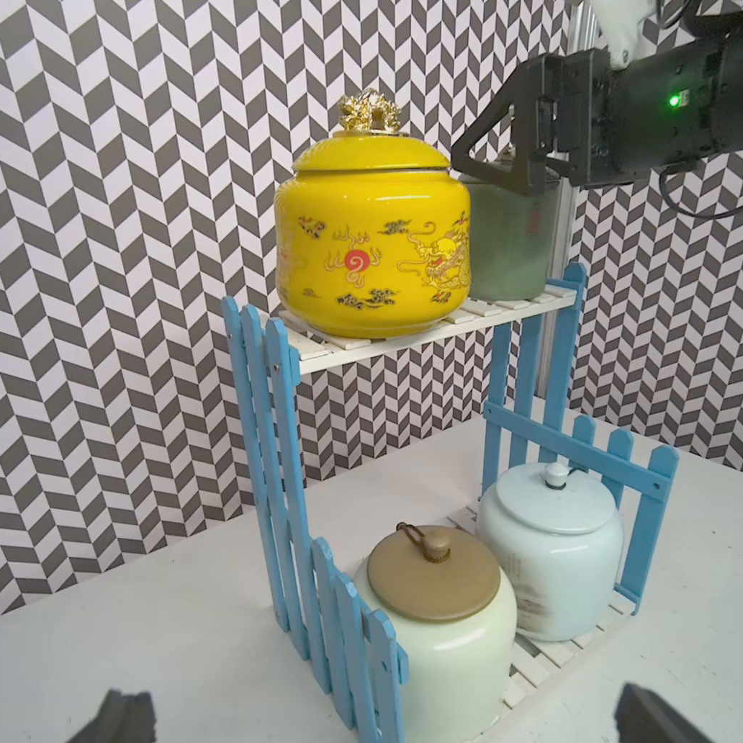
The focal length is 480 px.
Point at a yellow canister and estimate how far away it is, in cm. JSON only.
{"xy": [369, 206], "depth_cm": 26.3}
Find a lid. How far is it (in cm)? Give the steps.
Pixel: (431, 569)
Endpoints: (367, 568), (500, 579)
Size in pixels = sqrt((500 - 367)^2 + (579 - 568)^2) = 133 px
Physical size ≈ 9.6 cm
Distance from the camera = focal length * physical size / size in pixels = 480 * 9.6 / 133 = 34.6 cm
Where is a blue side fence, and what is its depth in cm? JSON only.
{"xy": [364, 662], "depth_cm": 30.4}
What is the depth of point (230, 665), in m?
0.435
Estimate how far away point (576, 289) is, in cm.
43.2
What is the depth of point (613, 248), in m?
0.810
